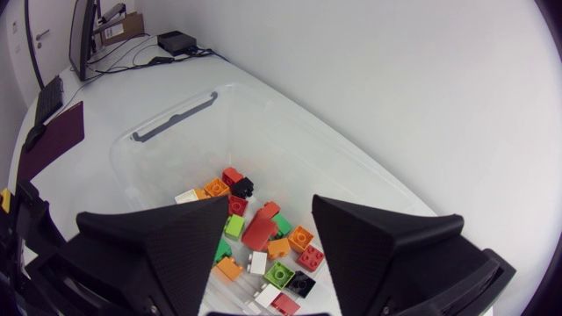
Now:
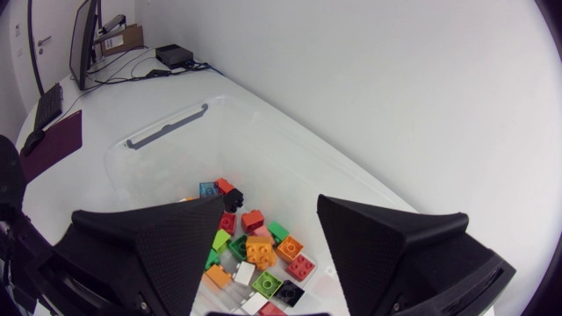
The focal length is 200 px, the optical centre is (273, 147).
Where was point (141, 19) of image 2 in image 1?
[141, 7]
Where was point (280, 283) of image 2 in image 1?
[292, 273]
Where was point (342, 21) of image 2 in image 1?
[352, 8]
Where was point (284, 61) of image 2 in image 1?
[292, 46]
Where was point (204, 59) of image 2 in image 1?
[207, 45]
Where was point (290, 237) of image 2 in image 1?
[300, 227]
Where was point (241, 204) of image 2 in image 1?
[250, 194]
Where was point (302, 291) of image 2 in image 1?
[313, 282]
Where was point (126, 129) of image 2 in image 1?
[132, 120]
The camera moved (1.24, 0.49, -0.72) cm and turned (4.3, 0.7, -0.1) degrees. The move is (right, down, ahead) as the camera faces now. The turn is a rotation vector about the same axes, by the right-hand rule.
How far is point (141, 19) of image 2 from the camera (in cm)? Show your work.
In image 1: (141, 7)
Lens distortion: too large to triangulate
Depth ≈ 135.9 cm
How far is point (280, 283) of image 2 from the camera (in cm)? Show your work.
In image 1: (292, 273)
Lens distortion: too large to triangulate
Depth ≈ 23.2 cm
